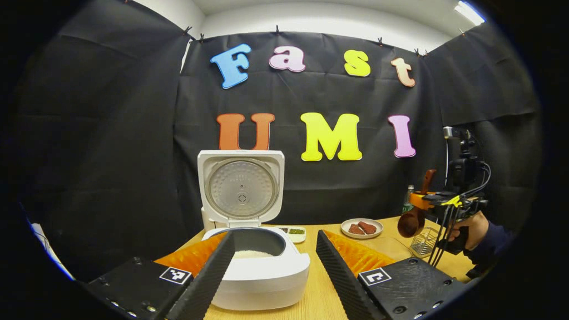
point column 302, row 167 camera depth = 94.9 cm
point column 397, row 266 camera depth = 6.4 cm
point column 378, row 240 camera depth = 57.7 cm
